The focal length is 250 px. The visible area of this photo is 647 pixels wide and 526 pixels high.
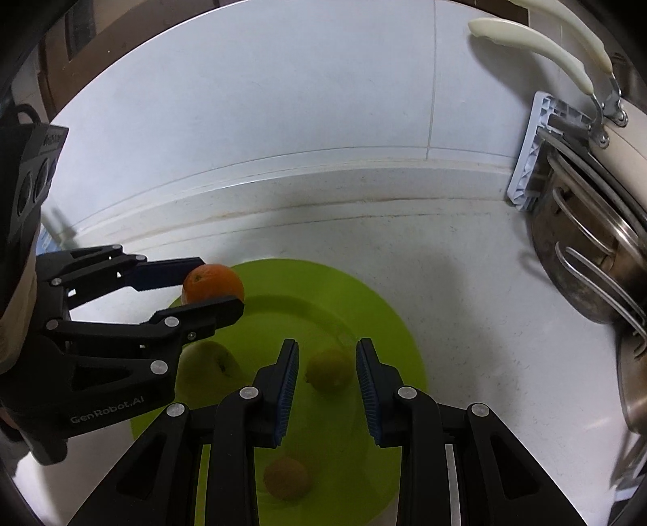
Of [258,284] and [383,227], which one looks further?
[383,227]

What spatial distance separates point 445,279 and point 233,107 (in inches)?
10.40

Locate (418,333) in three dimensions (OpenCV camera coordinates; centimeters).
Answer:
(6.9, 4.2, 17.8)

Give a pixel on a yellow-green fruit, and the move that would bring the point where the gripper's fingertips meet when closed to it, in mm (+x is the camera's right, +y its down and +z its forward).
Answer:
(330, 368), offset (0, 20, 18)

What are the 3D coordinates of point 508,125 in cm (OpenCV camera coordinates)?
(22.0, -18.5, 19.7)

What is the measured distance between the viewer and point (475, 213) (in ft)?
0.845

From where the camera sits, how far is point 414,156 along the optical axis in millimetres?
246

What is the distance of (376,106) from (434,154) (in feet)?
0.293

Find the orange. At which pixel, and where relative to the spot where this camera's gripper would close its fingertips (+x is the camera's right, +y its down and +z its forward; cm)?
(213, 282), offset (-6.8, -3.4, 0.6)

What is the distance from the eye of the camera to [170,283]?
140 mm

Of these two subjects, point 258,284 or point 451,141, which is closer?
point 258,284

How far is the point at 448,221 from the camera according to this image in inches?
9.89

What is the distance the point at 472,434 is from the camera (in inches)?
2.09

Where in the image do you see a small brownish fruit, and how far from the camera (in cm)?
(286, 478), 10.2 cm

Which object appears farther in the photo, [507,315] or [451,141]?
[451,141]

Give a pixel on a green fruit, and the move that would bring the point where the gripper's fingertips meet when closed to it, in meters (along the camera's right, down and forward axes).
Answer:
(209, 359), offset (-0.070, 0.011, -0.001)

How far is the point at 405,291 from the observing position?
0.663 feet

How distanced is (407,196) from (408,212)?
25 millimetres

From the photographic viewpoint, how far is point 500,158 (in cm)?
23.6

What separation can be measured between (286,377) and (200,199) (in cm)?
25.6

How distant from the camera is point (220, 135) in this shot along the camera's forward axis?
21.6 cm
